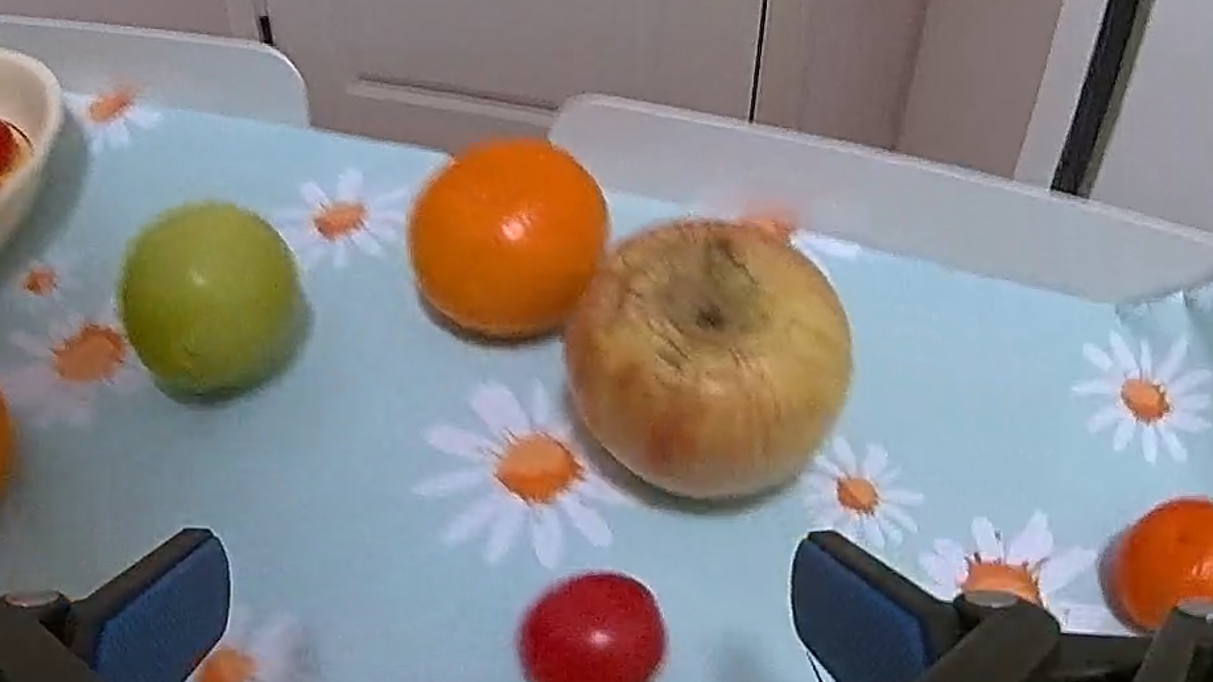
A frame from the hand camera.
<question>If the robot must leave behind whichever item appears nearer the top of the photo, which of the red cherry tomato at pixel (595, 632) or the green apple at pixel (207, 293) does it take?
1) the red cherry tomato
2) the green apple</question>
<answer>1</answer>
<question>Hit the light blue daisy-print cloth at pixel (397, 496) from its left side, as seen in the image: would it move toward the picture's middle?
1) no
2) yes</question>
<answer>2</answer>
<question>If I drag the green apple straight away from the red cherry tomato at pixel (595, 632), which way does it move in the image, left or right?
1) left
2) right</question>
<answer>1</answer>
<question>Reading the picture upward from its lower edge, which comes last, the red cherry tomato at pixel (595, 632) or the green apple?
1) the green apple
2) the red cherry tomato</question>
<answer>1</answer>
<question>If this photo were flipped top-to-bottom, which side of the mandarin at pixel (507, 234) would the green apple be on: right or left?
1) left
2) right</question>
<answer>1</answer>
